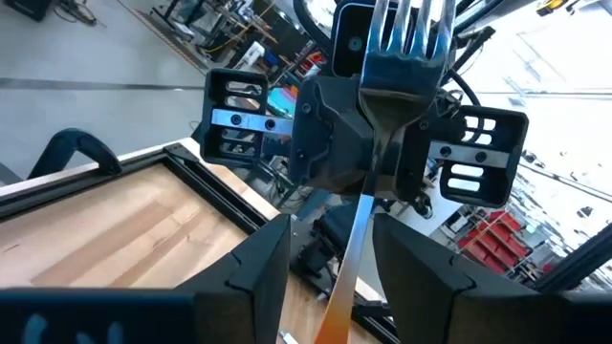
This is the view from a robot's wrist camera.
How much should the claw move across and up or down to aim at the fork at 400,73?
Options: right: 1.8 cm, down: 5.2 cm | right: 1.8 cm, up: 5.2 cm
right: 1.8 cm, up: 5.2 cm

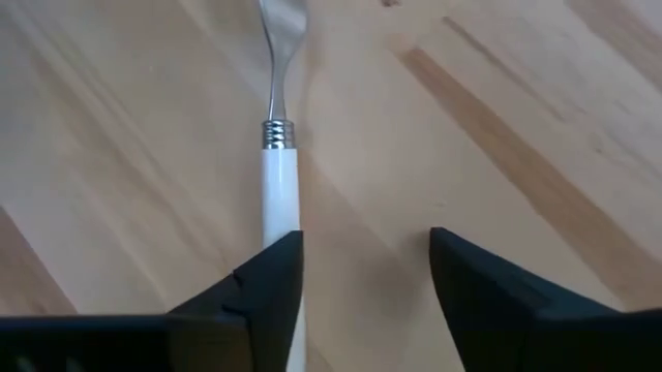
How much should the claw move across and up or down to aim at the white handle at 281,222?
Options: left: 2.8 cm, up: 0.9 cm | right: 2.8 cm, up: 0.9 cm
left: 2.8 cm, up: 0.9 cm

